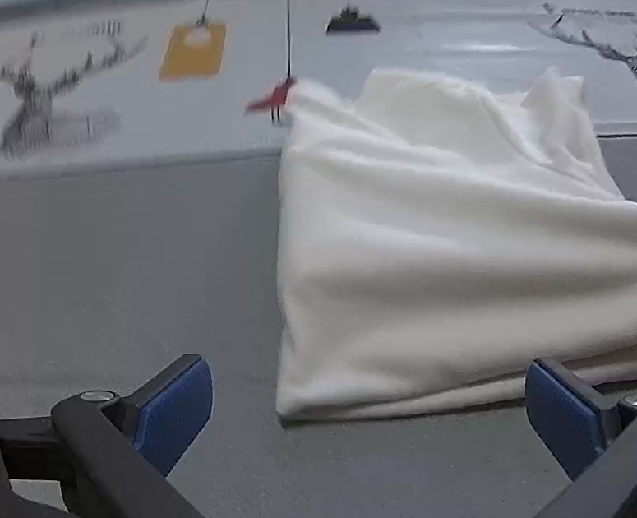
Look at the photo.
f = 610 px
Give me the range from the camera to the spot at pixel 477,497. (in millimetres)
about 279 millimetres

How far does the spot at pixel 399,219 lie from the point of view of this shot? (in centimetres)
about 33.9 centimetres

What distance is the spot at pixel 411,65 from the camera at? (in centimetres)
about 56.3 centimetres

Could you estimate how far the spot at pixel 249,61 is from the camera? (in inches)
about 22.7 inches

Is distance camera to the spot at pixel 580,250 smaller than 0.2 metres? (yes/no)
no

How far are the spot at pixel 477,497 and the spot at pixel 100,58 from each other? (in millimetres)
about 550 millimetres

